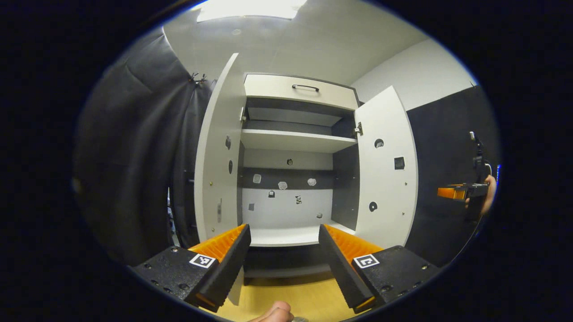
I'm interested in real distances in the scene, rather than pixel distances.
The estimated distance from the spot at (205, 132) to the spot at (272, 139) is 380 millimetres.
From where the picture was taken, the spot at (275, 74) is about 510 millimetres away.
The z-distance from the camera to the spot at (225, 126) is 279 millimetres.
Looking through the camera, the spot at (205, 132) is about 191 millimetres away.
The depth of the spot at (316, 193) is 745 millimetres.
Between the spot at (368, 82) and the spot at (272, 139), the one more in the foreground is the spot at (272, 139).
The picture puts the spot at (212, 125) at a depth of 206 millimetres.
The 3D distance between the spot at (212, 125) and the spot at (368, 82) comes to 2150 millimetres.
